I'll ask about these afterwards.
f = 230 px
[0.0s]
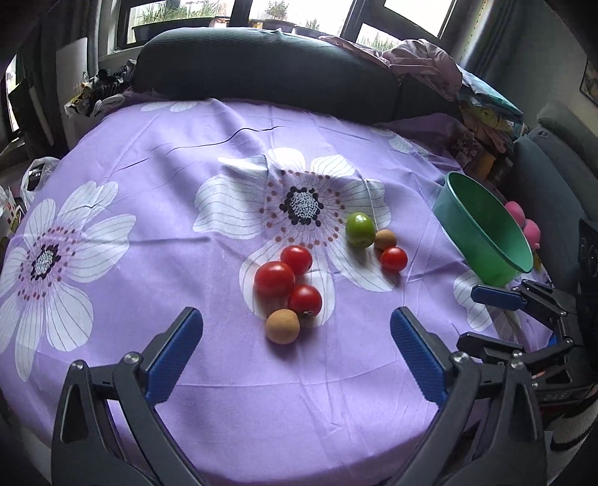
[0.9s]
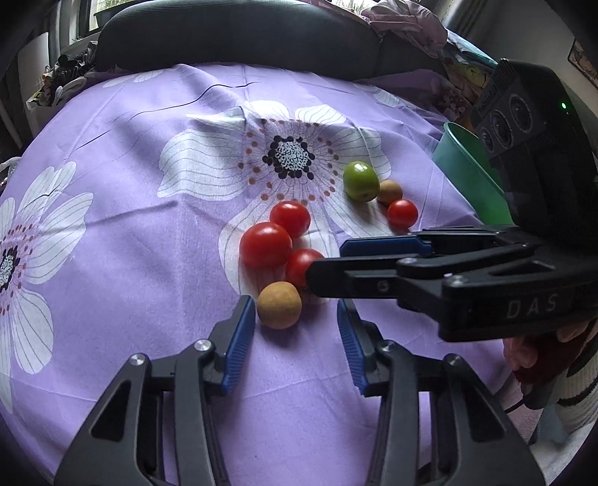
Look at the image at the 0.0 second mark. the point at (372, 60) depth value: 472 mm
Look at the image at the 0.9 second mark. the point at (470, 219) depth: 192 mm
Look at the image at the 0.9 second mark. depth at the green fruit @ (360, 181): 184 mm
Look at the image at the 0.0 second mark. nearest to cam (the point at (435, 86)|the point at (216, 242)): The point at (216, 242)
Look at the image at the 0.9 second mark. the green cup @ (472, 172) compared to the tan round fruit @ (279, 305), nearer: The tan round fruit
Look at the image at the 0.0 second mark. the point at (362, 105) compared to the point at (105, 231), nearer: The point at (105, 231)
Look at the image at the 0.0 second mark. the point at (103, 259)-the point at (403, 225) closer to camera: The point at (103, 259)
